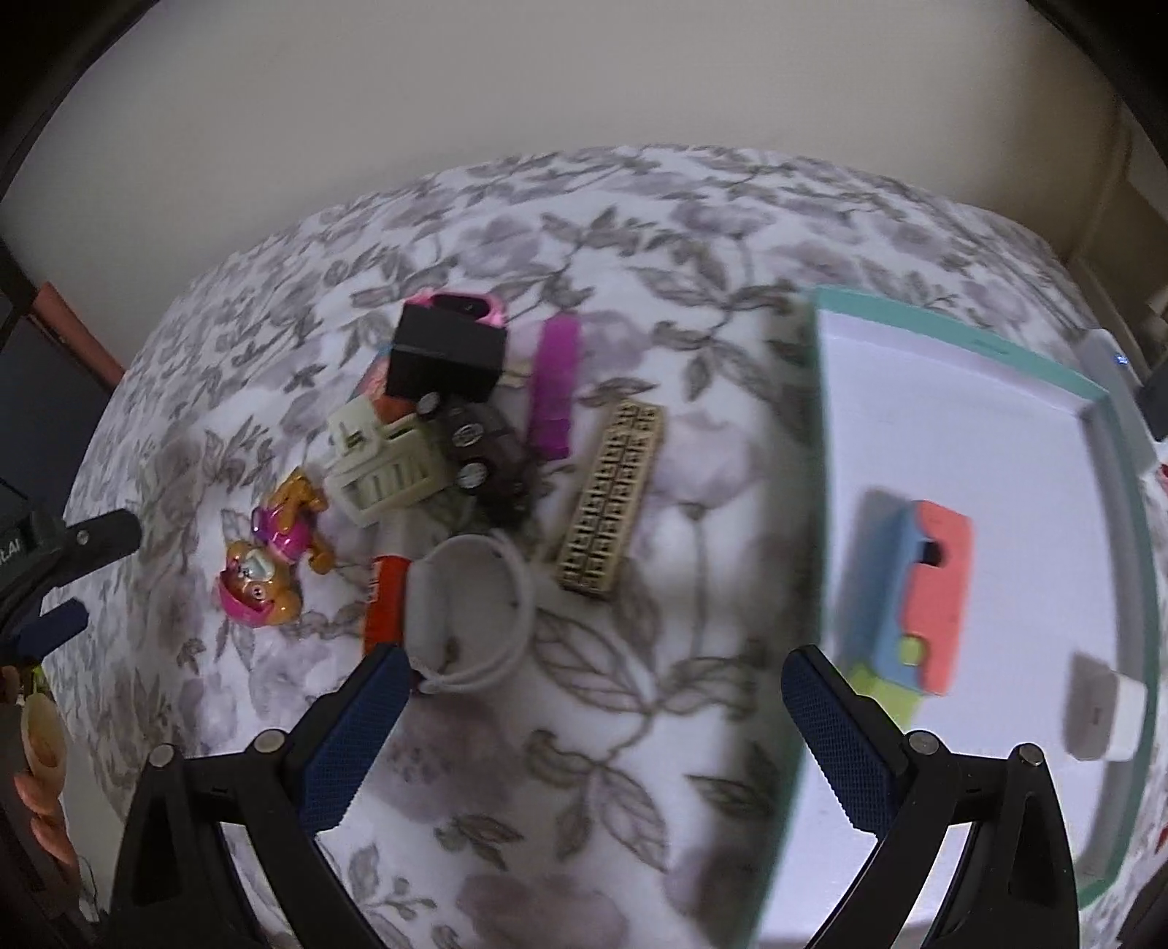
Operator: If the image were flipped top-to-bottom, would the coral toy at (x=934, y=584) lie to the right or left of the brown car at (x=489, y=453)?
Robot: Right
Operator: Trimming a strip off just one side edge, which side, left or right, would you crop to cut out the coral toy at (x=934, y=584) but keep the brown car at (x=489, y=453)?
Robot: Right
